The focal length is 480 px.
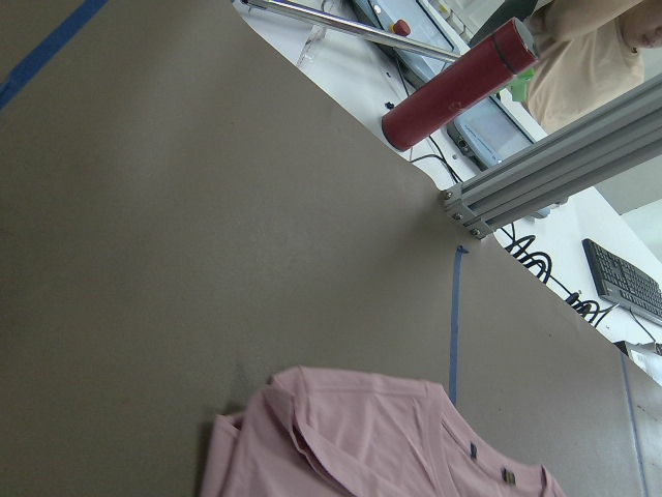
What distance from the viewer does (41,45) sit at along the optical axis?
0.294 meters

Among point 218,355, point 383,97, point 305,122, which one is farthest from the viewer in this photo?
point 383,97

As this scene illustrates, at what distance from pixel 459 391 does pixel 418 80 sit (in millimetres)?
576

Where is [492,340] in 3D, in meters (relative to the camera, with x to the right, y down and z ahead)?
(0.170, 0.093, 0.507)

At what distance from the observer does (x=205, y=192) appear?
0.334m

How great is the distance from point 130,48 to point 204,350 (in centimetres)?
21.9

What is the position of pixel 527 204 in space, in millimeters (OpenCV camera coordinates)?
(204, -49, 503)

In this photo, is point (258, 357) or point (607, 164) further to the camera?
point (607, 164)

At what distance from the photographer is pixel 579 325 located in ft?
2.212

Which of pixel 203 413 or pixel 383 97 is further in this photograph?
pixel 383 97

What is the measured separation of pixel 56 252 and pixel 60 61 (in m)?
0.128

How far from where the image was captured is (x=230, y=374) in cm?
29.4

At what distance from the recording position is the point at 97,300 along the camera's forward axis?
26.0 centimetres

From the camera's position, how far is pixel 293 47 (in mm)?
636

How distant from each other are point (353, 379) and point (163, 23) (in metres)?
0.307

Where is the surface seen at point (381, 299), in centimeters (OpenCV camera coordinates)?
(4.3, 4.2, 41.4)

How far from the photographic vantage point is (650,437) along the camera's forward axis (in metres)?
0.691

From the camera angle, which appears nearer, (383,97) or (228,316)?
(228,316)

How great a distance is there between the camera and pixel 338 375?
350 millimetres

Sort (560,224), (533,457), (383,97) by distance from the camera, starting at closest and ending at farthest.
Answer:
1. (533,457)
2. (383,97)
3. (560,224)

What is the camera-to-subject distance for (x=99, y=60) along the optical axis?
318 millimetres

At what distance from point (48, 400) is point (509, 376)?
16.73 inches

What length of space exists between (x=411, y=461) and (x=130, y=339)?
0.228 meters
